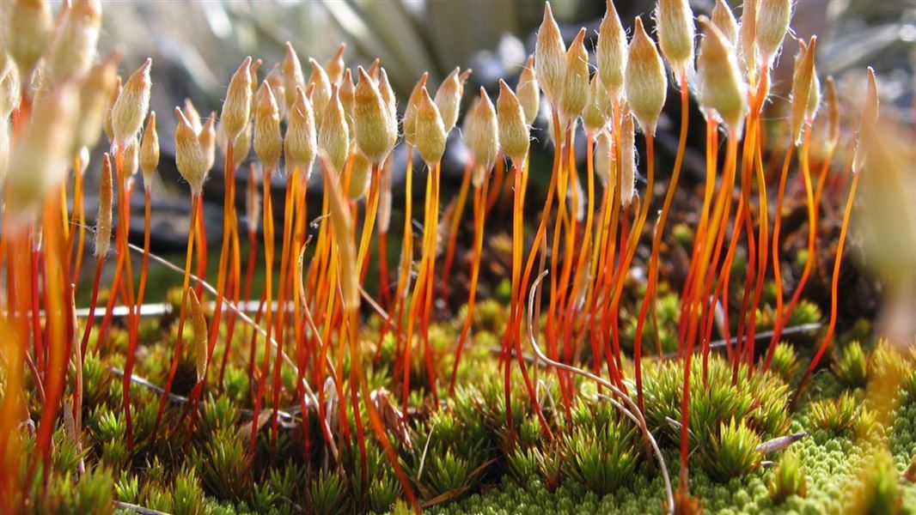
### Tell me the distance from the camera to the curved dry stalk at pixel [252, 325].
9.5 centimeters

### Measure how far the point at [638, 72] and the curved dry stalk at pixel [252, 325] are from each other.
4.1 centimeters

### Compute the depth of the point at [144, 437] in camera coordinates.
9.2 centimeters

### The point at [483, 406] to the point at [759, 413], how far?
2.4 centimeters

